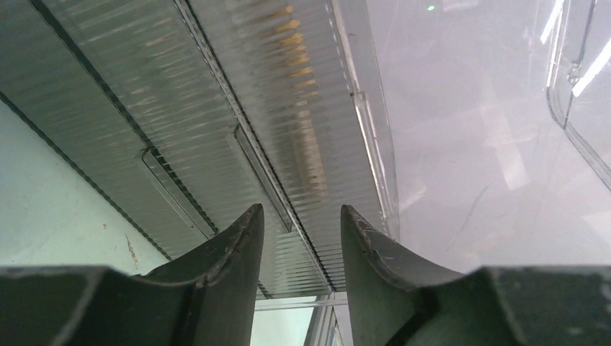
Input: Do you think the surface at (318, 120) or the surface at (578, 173) is closer to the camera?
Output: the surface at (318, 120)
Input: Distance of the surface at (224, 216) from the lens?
Output: 18.0 cm
Input: nearer the camera? the surface at (224, 37) or the surface at (147, 243)
Output: the surface at (224, 37)
Input: Hey, which is nearer the camera, the surface at (110, 220) or the surface at (213, 43)?
Output: the surface at (213, 43)
Input: Estimate, in the real 3D scene, the distance from the surface at (578, 173) to the surface at (318, 120).
Output: 33.9 cm
